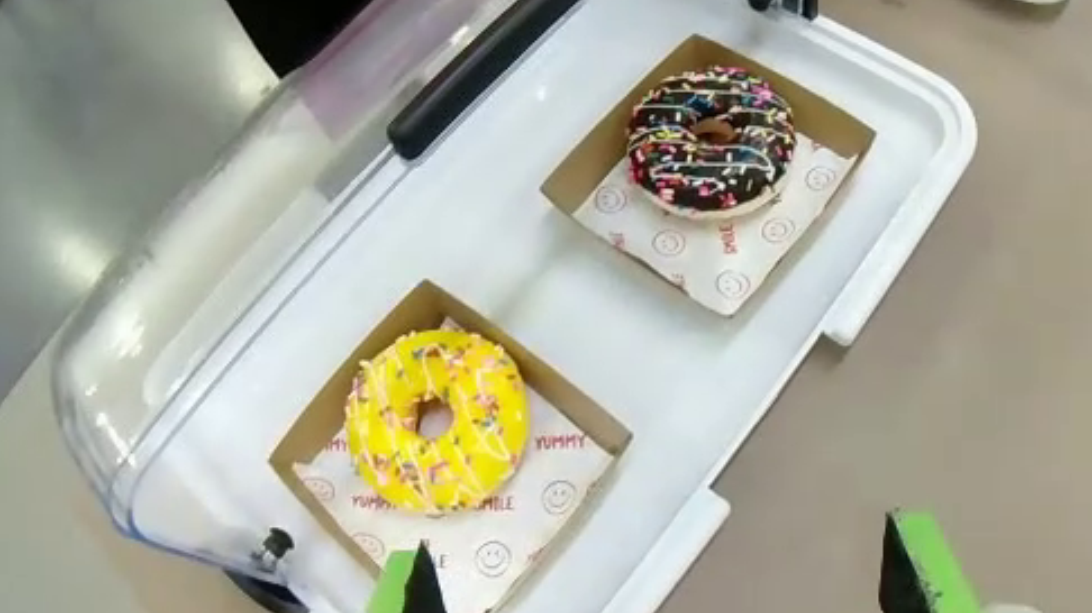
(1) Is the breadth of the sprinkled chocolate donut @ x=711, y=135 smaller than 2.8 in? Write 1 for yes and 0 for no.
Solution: 0
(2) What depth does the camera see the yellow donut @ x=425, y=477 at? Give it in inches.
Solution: Close to 14.7 in.
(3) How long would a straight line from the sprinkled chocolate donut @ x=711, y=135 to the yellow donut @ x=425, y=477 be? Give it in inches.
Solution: Just about 9.2 in.
